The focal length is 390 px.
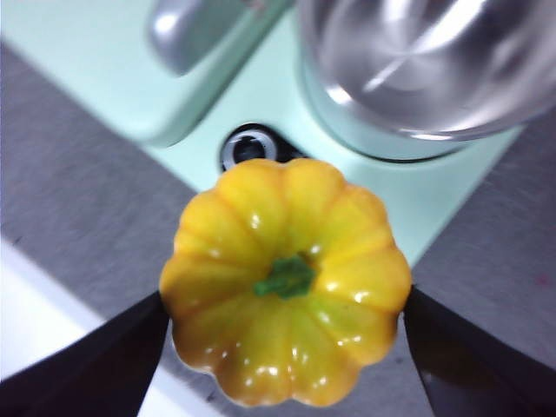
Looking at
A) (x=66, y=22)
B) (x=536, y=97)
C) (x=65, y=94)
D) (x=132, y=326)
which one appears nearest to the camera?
(x=132, y=326)

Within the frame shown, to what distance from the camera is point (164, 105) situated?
0.255 metres

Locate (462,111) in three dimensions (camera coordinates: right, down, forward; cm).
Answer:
(11.3, -6.1, 25.0)

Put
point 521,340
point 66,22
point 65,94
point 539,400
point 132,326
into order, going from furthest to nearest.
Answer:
point 65,94, point 521,340, point 66,22, point 132,326, point 539,400

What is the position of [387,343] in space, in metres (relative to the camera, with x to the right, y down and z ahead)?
(0.026, 0.035, 0.101)

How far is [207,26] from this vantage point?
0.248 m

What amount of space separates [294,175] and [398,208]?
179mm

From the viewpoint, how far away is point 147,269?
342mm

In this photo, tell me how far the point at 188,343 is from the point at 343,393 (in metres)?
0.041

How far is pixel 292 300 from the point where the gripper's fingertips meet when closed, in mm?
21

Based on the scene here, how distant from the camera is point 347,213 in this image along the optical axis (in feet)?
0.354

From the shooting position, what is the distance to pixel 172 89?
0.253 m

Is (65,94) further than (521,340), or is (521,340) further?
(65,94)

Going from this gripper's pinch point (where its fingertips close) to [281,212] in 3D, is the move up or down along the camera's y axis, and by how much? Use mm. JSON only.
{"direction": "up", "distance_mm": 28}

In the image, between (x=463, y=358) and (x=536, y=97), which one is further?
(x=536, y=97)

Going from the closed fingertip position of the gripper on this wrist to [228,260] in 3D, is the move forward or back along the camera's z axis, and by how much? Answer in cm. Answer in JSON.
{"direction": "back", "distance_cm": 2.2}

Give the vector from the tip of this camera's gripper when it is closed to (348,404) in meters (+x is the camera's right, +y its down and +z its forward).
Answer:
(0.052, 0.134, 0.204)

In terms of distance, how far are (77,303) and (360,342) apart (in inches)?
12.68

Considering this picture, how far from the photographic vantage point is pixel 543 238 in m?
0.320

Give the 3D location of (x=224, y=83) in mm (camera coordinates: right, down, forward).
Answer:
(-43, -88, 281)

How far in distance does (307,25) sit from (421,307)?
0.491 ft

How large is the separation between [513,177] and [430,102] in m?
0.117

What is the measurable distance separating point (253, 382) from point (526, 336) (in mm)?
309

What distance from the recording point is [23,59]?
35.5cm

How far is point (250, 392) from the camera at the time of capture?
0.095 m

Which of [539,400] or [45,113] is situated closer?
[539,400]

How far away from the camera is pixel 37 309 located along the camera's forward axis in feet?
1.139
